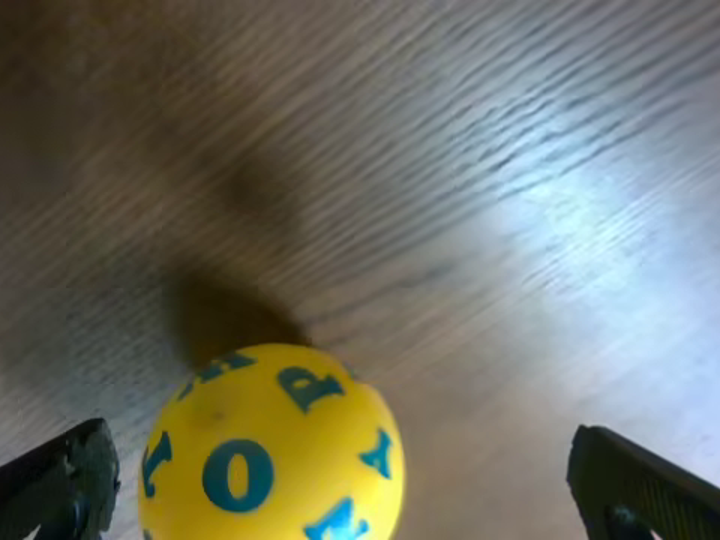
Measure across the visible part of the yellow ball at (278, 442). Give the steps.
Physical size ~ 5.7 cm
Endpoints: (149, 442), (399, 442)
Size in the image = 399 - 149 = 250 px
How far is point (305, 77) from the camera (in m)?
0.106
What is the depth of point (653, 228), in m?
0.156
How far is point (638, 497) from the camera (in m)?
0.075
